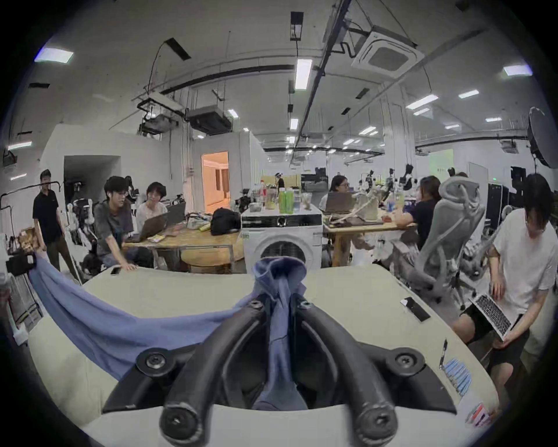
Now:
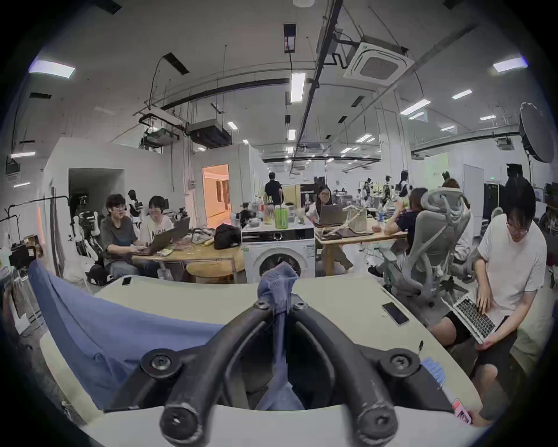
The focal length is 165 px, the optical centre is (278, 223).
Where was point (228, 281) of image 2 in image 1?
[226, 271]
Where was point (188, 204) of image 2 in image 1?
[186, 191]
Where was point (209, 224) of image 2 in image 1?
[206, 211]
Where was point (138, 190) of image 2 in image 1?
[134, 177]
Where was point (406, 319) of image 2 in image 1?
[428, 316]
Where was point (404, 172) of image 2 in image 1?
[410, 165]
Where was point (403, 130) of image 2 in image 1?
[408, 124]
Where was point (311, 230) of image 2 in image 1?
[318, 216]
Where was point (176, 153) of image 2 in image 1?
[175, 140]
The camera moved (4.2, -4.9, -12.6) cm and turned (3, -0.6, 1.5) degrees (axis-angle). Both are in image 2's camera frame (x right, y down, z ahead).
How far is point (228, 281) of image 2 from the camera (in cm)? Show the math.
In image 1: (226, 271)
Lens distortion: small
With the camera's turn undone = (226, 271) rotated by (-3, 0.6, -1.5) degrees = (228, 282)
Disparity in y = 282 − 281 = 1 px, too small to triangulate
Depth by eye ≈ 139.3 cm
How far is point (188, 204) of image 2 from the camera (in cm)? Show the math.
In image 1: (186, 191)
Lens distortion: too large to triangulate
Depth by eye ≈ 556.6 cm
